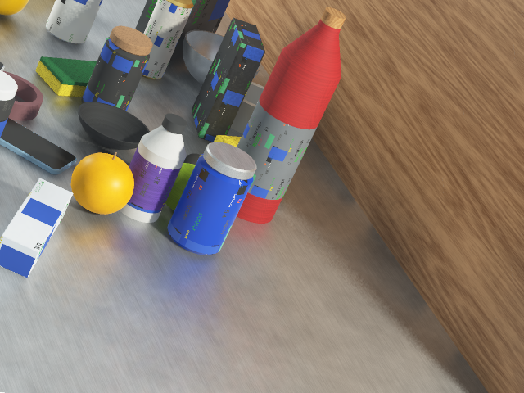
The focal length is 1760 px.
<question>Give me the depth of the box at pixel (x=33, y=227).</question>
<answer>~2.08 m</answer>
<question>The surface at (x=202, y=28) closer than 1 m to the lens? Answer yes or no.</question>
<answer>no</answer>
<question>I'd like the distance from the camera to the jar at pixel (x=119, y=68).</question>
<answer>~2.47 m</answer>
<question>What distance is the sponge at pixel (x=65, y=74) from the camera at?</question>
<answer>~2.53 m</answer>
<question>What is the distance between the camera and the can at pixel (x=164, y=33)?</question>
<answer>~2.67 m</answer>
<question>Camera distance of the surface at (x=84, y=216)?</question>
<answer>~2.24 m</answer>
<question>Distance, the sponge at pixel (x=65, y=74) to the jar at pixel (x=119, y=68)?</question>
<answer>~0.10 m</answer>
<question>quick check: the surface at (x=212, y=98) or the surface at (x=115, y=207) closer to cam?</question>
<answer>the surface at (x=115, y=207)</answer>
